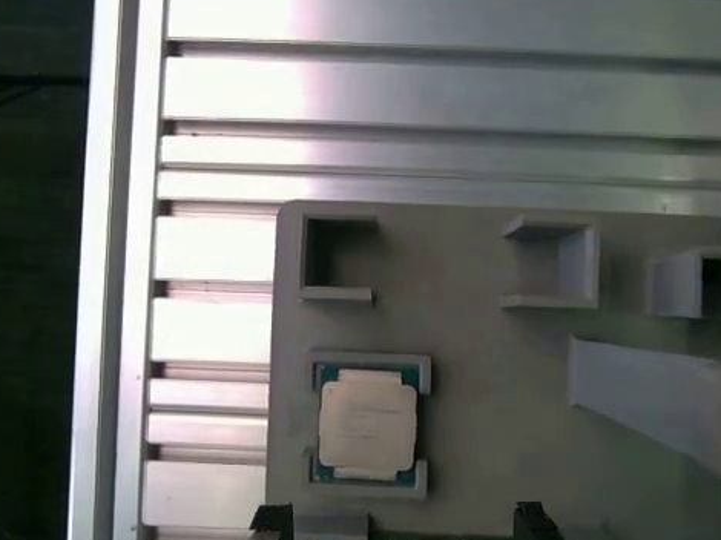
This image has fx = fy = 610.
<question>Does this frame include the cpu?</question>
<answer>yes</answer>
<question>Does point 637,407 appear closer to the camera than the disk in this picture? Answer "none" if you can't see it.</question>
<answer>none</answer>
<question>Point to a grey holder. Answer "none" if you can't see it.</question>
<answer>493,373</answer>
